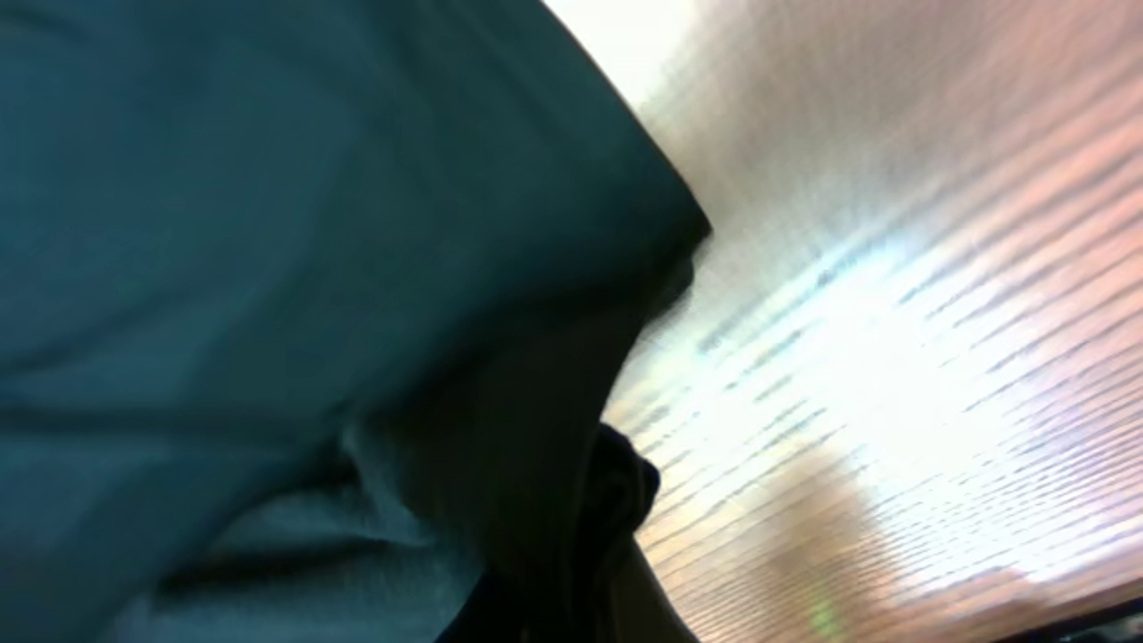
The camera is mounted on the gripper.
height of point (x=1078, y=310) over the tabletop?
0.0 centimetres

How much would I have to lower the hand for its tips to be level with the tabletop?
12.2 centimetres

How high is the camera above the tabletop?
18.9 centimetres

